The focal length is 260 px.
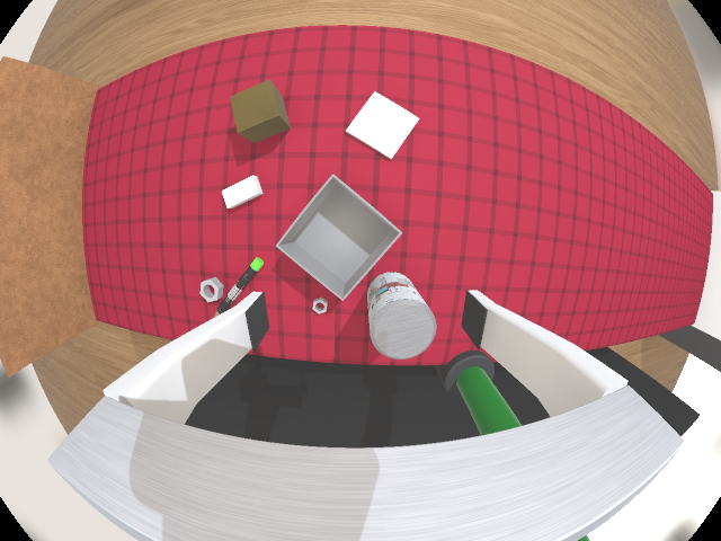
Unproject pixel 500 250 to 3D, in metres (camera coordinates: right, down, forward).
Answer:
(0.207, -0.029, 0.353)

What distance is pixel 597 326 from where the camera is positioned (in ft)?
1.265

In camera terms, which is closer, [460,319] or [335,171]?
[335,171]

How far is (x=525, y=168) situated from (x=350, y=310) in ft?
1.113

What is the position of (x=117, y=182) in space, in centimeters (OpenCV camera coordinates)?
(-44.7, -16.3, 32.2)

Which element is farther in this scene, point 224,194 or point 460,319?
point 460,319

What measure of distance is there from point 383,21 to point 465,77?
1.021 m

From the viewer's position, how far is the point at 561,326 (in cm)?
38.2

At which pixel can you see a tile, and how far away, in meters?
(382, 125), 0.310 meters

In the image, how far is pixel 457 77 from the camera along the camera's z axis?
11.65 inches

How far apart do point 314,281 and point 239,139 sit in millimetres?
233

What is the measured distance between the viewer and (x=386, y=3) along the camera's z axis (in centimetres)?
80.7

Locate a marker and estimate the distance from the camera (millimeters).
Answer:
[239,286], 349 millimeters

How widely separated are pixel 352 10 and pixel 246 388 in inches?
64.28

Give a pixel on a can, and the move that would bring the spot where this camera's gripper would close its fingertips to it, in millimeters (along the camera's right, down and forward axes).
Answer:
(399, 317), offset (33, 22, 105)

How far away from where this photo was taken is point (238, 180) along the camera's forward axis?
1.084 ft

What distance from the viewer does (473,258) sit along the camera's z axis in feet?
1.166

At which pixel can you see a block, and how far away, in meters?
(242, 192), 0.320 meters

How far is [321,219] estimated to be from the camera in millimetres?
340

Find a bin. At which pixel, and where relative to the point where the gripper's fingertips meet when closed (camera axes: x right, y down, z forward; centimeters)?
[338, 237], offset (-3.2, -6.5, 20.7)

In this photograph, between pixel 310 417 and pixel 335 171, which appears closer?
pixel 335 171

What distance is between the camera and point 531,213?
34.0 centimetres

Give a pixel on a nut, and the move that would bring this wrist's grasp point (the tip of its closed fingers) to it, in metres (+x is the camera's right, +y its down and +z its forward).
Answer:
(320, 301), offset (-0.058, 0.021, 0.219)
